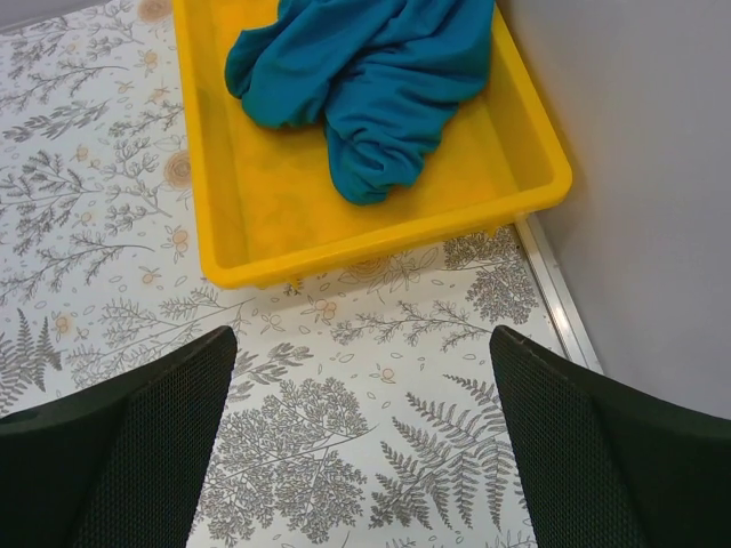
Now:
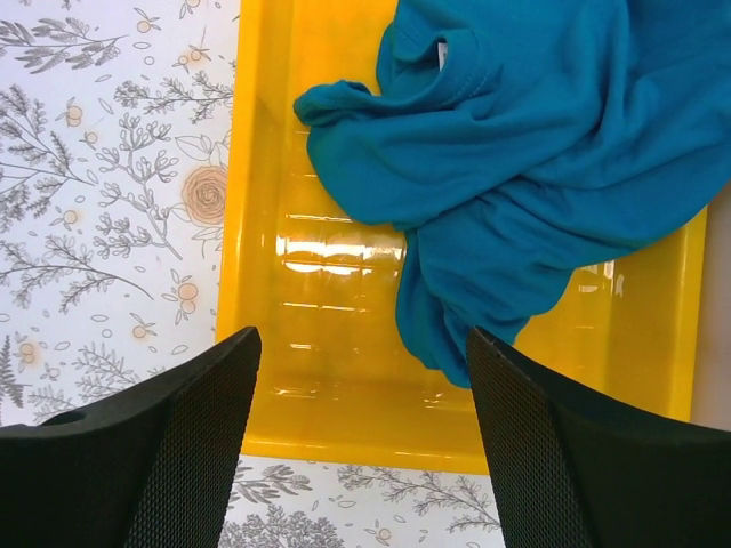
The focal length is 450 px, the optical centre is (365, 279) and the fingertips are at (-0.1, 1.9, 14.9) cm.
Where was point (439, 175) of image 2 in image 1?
[320, 59]
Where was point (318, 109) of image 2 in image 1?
[238, 64]
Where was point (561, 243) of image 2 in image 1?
[420, 81]
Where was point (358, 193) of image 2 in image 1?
[276, 103]
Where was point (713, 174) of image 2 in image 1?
out of view
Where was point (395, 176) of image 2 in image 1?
[295, 76]
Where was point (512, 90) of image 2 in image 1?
out of view
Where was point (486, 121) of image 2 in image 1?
[329, 2]
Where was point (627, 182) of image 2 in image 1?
[443, 24]
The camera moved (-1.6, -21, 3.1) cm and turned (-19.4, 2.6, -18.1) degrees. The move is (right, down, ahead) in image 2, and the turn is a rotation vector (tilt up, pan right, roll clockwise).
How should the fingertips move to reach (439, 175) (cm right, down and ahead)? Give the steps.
Match in image 1: (320, 59)
Lens distortion: small
Corrected for the turn = (320, 59) rotated by (19.4, -2.6, 18.1) degrees = (403, -185)
Shift in y = -185 − 175 = -360 px
Pixels from centre = -185 − 279 = -464 px
Depth = (focal length × move down − pixels from centre × move ahead) / shift = (450 × (-21) − (-464) × 3.1) / (-360) = (-9450 − (-1438.4)) / (-360) = -8011.6 / (-360) = 22.3 cm
Right of the camera = (x − centre x) × depth / focal length = (439 − 365) × 22.3 / 450 = 3.7 cm
Down from the camera = (y − centre y) × depth / focal length = (175 − 279) × 22.3 / 450 = -5.2 cm
Offset = (right, down, depth) − fingertips = (3.7, -5.2, 22.3) − (-0.1, 1.9, 14.9) = (3.8, -7.1, 7.4) cm
Between the fingers? no
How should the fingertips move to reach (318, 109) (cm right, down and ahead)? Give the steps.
Match in image 1: (238, 64)
Lens distortion: small
Corrected for the turn = (238, 64) rotated by (19.4, -2.6, 18.1) degrees = (300, -219)
Shift in y = -219 − 109 = -328 px
Pixels from centre = -219 − 279 = -498 px
Depth = (focal length × move down − pixels from centre × move ahead) / shift = (450 × (-21) − (-498) × 3.1) / (-328) = (-9450 − (-1543.8)) / (-328) = -7906.2 / (-328) = 24.1 cm
Right of the camera = (x − centre x) × depth / focal length = (318 − 365) × 24.1 / 450 = -2.5 cm
Down from the camera = (y − centre y) × depth / focal length = (109 − 279) × 24.1 / 450 = -9.1 cm
Offset = (right, down, depth) − fingertips = (-2.5, -9.1, 24.1) − (-0.1, 1.9, 14.9) = (-2.4, -11.0, 9.2) cm
Between the fingers? no
